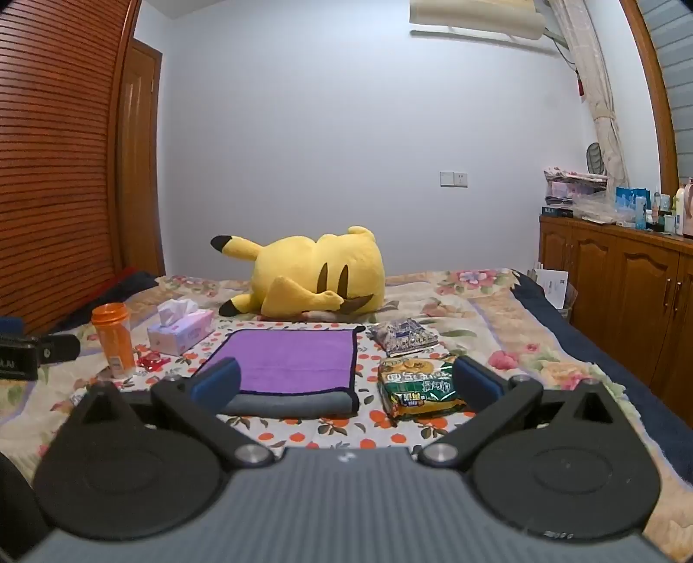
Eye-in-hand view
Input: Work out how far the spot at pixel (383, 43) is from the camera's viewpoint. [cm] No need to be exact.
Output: 161 cm.
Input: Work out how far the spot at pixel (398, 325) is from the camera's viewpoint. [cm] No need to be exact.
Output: 69 cm.
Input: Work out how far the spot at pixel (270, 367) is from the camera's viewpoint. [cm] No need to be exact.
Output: 58 cm.
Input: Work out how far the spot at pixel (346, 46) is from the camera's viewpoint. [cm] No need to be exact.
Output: 164 cm.
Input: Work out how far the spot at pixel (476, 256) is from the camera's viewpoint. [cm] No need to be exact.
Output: 190 cm.
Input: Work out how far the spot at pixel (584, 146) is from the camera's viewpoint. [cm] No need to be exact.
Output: 160 cm.
